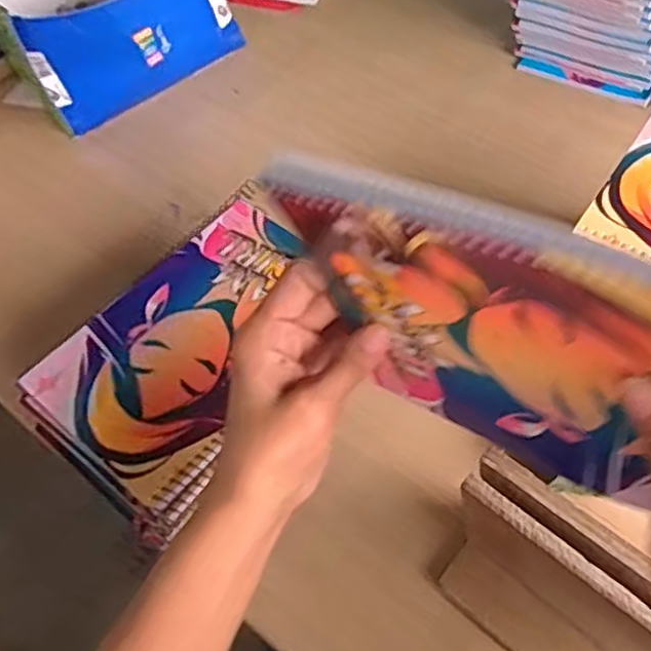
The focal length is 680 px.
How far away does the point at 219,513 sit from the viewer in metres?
0.33

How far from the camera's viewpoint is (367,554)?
460mm

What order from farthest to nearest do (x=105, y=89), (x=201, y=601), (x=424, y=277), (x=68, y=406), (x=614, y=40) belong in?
(x=105, y=89)
(x=614, y=40)
(x=68, y=406)
(x=201, y=601)
(x=424, y=277)

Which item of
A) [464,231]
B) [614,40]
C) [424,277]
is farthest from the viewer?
[614,40]

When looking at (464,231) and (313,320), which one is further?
(313,320)

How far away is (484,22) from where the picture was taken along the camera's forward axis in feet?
2.50

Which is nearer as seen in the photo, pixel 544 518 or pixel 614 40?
pixel 544 518

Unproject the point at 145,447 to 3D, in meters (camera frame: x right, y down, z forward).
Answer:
(-0.105, 0.074, 0.456)

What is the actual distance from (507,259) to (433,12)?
69.3 cm

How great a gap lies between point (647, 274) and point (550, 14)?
0.58 meters

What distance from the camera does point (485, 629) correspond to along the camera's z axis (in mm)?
417

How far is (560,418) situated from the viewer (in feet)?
0.88

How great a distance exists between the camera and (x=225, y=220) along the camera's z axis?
55.0cm

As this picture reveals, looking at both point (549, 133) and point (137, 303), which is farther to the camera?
point (549, 133)

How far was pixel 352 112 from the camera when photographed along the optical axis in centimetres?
72.2

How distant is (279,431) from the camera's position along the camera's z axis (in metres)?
0.31

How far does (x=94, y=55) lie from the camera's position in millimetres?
726

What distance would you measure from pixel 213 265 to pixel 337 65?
37.3 centimetres

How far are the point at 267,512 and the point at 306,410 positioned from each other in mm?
57

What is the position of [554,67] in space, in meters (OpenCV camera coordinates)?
(0.247, -0.280, 0.682)

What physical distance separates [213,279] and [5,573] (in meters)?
1.36

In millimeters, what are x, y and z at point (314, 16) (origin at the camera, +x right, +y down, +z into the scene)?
(-8, -384, 842)

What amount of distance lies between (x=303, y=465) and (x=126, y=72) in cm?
57.9
